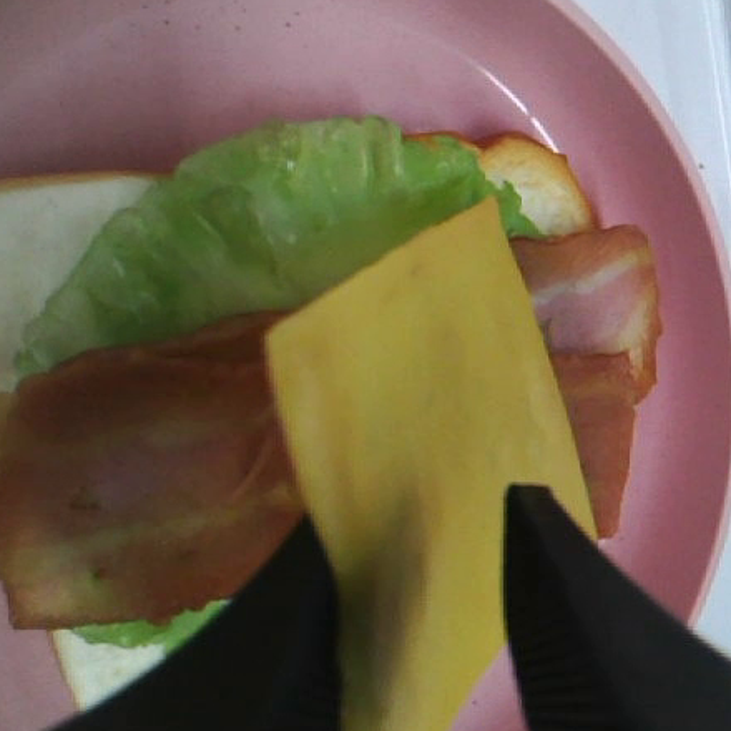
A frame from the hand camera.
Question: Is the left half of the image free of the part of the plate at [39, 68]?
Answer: no

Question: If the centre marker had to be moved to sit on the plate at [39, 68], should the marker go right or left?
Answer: left

